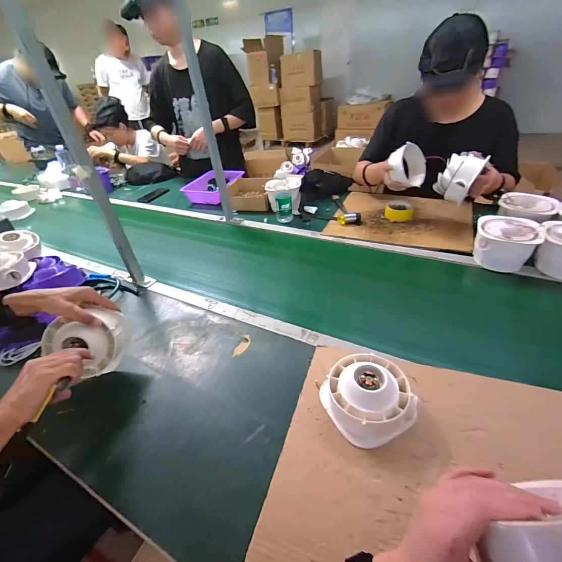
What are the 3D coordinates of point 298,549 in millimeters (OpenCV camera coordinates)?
(22, 332, 373)

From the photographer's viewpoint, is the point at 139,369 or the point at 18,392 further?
the point at 139,369

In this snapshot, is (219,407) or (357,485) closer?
(357,485)

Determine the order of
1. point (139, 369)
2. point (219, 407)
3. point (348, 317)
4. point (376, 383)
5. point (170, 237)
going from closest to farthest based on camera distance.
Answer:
point (376, 383) < point (219, 407) < point (139, 369) < point (348, 317) < point (170, 237)

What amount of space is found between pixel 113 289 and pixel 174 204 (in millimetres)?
636

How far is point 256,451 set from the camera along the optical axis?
48.1 cm

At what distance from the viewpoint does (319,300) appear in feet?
3.091

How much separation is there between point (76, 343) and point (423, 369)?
630 mm

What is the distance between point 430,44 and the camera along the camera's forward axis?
2.912 feet

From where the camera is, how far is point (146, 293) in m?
0.849

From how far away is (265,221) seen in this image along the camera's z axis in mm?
1145

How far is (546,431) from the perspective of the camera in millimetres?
457

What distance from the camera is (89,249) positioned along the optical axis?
170.6cm

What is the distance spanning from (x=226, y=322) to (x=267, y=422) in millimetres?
276

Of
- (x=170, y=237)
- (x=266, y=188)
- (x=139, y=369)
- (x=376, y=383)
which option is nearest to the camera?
(x=376, y=383)

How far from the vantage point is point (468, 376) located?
521mm

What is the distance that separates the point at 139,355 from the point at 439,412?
592mm

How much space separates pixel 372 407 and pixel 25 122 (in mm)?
2659

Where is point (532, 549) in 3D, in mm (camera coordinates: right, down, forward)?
(199, 212, 239)

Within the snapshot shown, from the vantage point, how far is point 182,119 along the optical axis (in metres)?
1.476

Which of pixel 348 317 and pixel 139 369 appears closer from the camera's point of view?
pixel 139 369

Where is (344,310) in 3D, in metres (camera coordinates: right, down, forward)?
(0.189, 0.088, 0.903)

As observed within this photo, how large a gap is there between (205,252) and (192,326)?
1.187ft
